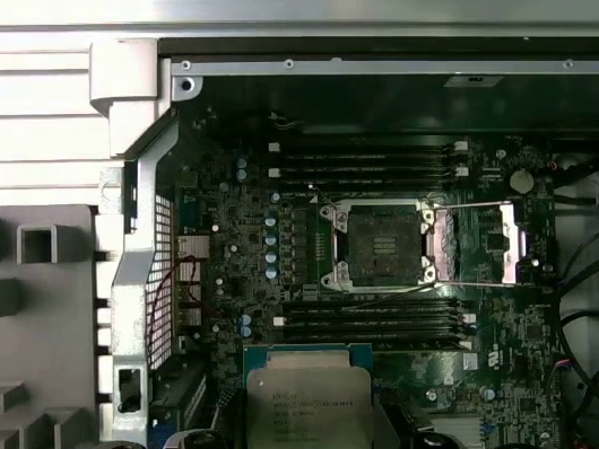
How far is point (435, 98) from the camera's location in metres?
0.271

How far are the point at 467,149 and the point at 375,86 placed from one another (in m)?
0.147

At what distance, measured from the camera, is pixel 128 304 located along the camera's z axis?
0.673 feet

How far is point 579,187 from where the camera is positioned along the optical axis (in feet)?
1.297

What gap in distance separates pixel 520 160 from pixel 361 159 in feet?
0.436

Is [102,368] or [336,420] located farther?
[102,368]

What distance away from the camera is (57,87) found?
0.379 metres

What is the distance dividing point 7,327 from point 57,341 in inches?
1.70

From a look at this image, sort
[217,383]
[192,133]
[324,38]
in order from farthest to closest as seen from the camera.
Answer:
[217,383]
[192,133]
[324,38]

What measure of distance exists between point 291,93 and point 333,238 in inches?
5.55

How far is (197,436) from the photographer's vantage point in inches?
4.41

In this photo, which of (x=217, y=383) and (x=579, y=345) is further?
(x=579, y=345)

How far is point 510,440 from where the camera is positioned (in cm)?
36.1

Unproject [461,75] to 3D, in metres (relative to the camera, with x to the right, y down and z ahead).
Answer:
(0.080, -0.074, 0.225)

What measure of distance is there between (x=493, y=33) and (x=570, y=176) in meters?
0.142

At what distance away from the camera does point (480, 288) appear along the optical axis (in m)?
0.368

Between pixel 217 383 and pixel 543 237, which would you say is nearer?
pixel 217 383

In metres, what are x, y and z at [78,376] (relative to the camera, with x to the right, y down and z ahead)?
(-0.183, 0.126, 0.360)

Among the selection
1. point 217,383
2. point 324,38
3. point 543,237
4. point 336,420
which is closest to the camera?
point 336,420

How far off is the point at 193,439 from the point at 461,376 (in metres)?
0.305

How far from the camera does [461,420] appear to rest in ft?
1.166

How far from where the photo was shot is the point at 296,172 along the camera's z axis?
0.362 meters

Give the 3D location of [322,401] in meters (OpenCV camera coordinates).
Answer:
(0.008, 0.060, 0.152)
